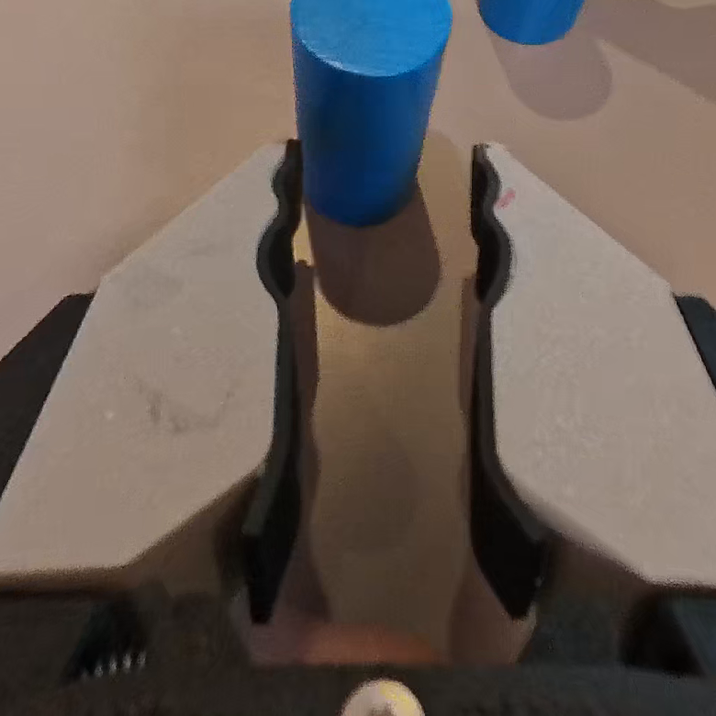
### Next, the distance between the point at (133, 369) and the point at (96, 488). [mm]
15 mm

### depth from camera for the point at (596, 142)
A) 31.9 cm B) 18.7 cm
B) 18.7 cm

